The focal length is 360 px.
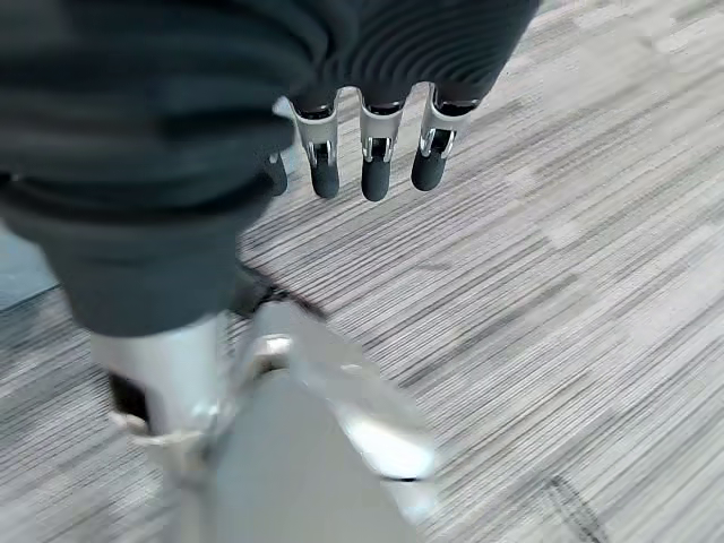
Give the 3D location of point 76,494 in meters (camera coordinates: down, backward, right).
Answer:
(0.237, -0.407, -0.307)

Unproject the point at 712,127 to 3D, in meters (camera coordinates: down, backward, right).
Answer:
(-0.290, -0.627, 0.664)

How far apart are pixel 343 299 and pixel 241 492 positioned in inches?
14.46

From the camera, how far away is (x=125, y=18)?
53 millimetres

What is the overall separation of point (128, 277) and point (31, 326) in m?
0.520

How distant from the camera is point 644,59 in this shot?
2.141 ft

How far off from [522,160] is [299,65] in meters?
0.613

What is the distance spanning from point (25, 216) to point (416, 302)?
18.27 inches

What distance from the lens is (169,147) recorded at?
0.174 ft

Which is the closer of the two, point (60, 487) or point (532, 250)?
point (60, 487)

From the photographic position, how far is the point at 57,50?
0.054 metres

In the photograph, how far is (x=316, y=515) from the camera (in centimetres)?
12.3

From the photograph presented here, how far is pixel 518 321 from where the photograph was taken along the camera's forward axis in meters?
0.512

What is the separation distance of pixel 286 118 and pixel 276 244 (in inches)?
17.29

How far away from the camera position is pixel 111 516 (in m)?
0.405

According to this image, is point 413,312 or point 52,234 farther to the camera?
point 413,312

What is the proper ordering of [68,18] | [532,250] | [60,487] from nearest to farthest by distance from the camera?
[68,18] → [60,487] → [532,250]

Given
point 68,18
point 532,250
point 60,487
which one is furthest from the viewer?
point 532,250

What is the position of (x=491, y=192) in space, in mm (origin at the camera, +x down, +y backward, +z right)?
(-149, -554, 230)

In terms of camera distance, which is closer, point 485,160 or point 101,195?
point 101,195

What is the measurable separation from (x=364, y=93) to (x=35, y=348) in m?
0.537

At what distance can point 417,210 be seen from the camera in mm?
535

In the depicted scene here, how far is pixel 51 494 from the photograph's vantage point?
40.6cm
